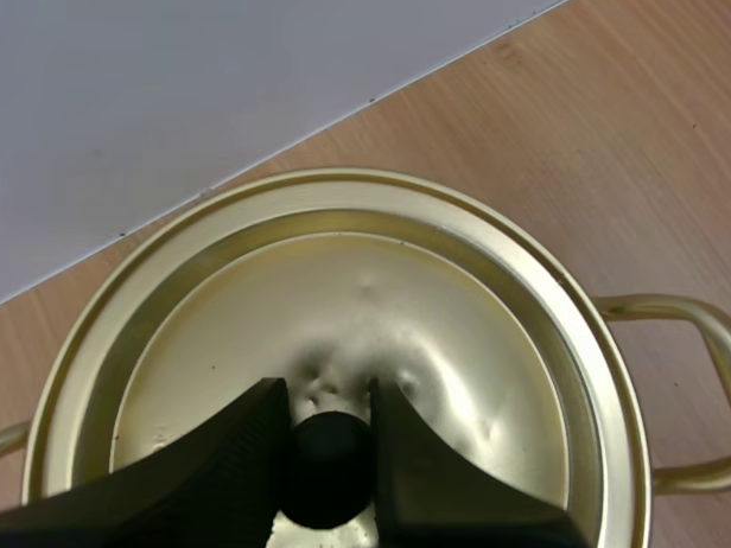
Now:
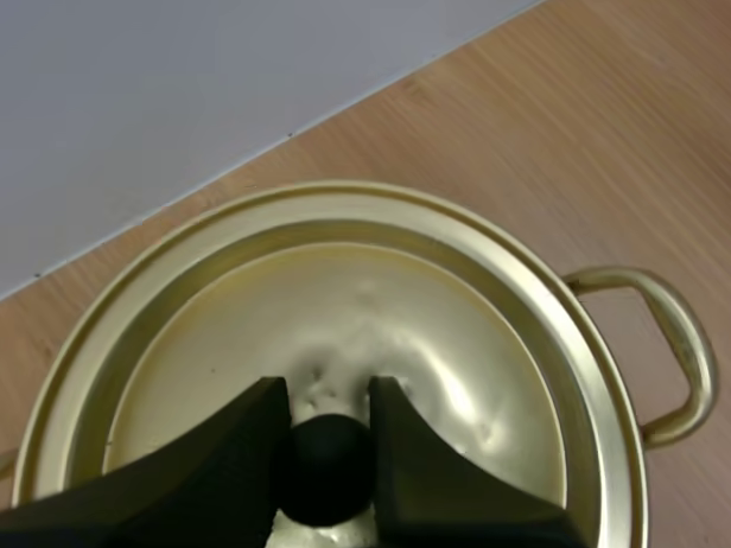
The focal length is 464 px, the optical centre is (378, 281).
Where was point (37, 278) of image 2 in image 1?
[122, 235]
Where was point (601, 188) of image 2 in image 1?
[714, 177]
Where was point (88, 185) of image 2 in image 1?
[169, 151]
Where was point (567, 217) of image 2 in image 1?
[669, 209]
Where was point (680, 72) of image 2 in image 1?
out of view
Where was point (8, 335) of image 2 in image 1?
[97, 288]
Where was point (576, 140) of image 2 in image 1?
[692, 119]
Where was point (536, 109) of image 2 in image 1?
[649, 80]
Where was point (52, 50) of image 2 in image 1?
[139, 19]
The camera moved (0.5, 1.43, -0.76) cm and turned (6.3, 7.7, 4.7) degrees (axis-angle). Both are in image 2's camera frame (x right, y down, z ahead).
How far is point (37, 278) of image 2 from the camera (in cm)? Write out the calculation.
Match in image 1: (122, 235)
Lens distortion: small
Without the rotation = (122, 235) rotated by (-6.3, -7.7, -4.7) degrees = (33, 310)
Shift in y = 310 - 278 = 32 px
Pixels from centre = 310 - 281 = 29 px
Depth = (focal length × move down - pixels from centre × move ahead) / shift = (464 × 1.43 - 29 × (-0.76)) / 32 = (663.52 - (-22.04)) / 32 = 685.56 / 32 = 21.4 cm
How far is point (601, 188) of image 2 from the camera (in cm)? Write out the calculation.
Match in image 1: (714, 177)
Lens distortion: small
Without the rotation = (714, 177) rotated by (-6.3, -7.7, -4.7) degrees = (615, 214)
Shift in y = 214 - 188 = 26 px
Pixels from centre = 214 - 281 = -67 px
Depth = (focal length × move down - pixels from centre × move ahead) / shift = (464 × 1.43 - (-67) × (-0.76)) / 26 = (663.52 - 50.92) / 26 = 612.6 / 26 = 23.6 cm
